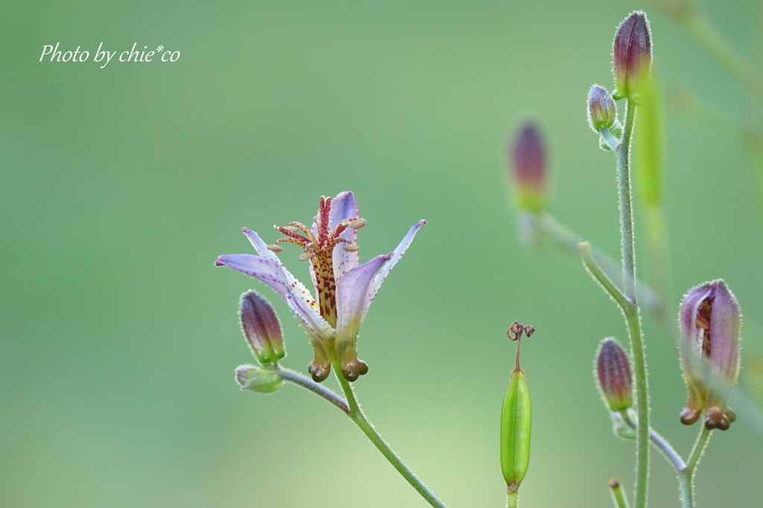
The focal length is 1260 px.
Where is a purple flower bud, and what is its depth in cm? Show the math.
Position in the image: (708, 352)
Endpoints: (708, 427), (710, 282)
Size in pixels = √((710 - 708)² + (427 - 282)²) = 145 px
Real size ≈ 2.3 cm
Distance from the camera = focal length · real size / size in pixels = 1260 · 2.3 / 145 = 20.0 cm
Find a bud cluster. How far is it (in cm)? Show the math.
Position in the image: (624, 77)
Endpoints: (600, 145), (644, 13)
Size in pixels = √((644 - 600)² + (145 - 13)²) = 139 px
Real size ≈ 2.2 cm
Distance from the camera = focal length · real size / size in pixels = 1260 · 2.2 / 139 = 19.9 cm
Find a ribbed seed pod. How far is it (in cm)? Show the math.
Position in the image: (515, 433)
Endpoints: (511, 506), (518, 369)
Size in pixels = √((518 - 511)² + (506 - 369)²) = 137 px
Real size ≈ 2.1 cm
Distance from the camera = focal length · real size / size in pixels = 1260 · 2.1 / 137 = 19.3 cm
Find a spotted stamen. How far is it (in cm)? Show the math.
Position in the image: (321, 252)
Endpoints: (321, 197), (328, 323)
Size in pixels = √((328 - 321)² + (323 - 197)²) = 126 px
Real size ≈ 2.4 cm
Distance from the camera = focal length · real size / size in pixels = 1260 · 2.4 / 126 = 24.0 cm
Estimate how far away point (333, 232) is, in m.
0.239
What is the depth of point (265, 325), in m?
0.216
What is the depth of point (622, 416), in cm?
21.7
